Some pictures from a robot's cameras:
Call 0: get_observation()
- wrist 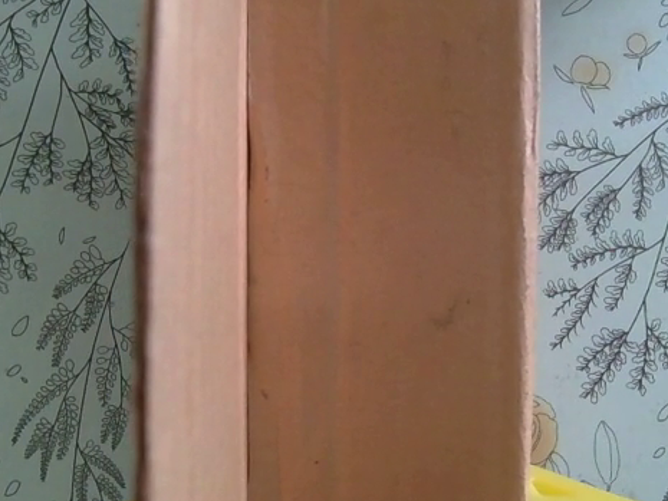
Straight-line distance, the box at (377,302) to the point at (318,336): 0.008m.
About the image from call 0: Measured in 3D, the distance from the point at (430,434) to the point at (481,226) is 0.026m.
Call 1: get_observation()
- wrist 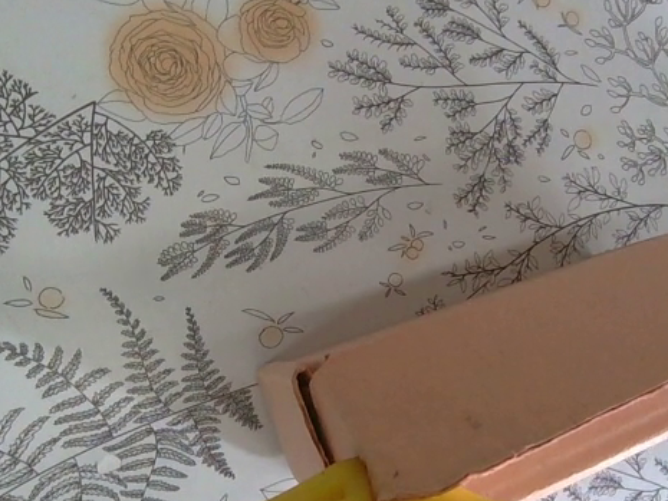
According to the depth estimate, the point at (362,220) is 0.217m from the camera.
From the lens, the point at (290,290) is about 0.207m away.
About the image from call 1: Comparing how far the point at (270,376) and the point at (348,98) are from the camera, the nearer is the point at (270,376).
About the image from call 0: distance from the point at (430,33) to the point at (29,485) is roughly 0.171m
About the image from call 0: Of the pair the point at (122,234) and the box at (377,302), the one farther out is the point at (122,234).
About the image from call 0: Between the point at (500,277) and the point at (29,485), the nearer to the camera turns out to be the point at (500,277).
